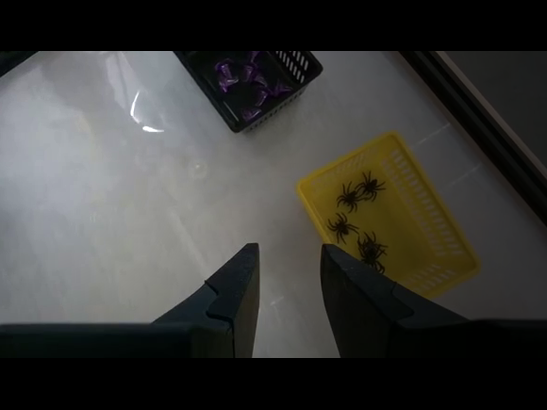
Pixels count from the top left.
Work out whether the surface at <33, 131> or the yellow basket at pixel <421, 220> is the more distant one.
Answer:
The surface at <33, 131>
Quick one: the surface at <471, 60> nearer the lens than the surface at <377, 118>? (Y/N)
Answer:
N
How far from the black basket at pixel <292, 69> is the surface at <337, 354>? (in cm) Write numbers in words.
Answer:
Thirty-two centimetres
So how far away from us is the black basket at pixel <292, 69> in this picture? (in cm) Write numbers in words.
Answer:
Thirty-five centimetres
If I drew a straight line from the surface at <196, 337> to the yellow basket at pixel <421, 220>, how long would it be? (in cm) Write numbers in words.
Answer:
Thirty-three centimetres
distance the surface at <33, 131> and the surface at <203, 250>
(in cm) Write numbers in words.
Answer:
Twenty-seven centimetres
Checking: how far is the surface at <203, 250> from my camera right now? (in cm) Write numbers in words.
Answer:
Thirty-five centimetres
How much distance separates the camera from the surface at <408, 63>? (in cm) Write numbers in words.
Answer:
Thirty-six centimetres
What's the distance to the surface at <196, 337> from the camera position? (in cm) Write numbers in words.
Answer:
Three centimetres
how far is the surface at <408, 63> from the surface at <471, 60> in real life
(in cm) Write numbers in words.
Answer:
One hundred eighteen centimetres
